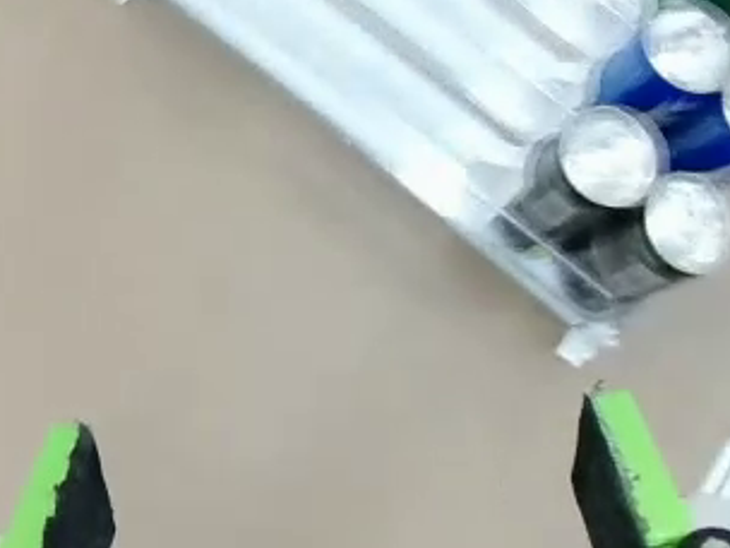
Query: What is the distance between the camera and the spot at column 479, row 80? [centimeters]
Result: 53.8
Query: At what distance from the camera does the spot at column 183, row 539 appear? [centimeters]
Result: 46.5
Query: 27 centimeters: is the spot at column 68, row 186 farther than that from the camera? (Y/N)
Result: Y
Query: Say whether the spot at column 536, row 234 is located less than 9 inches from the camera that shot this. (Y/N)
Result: N
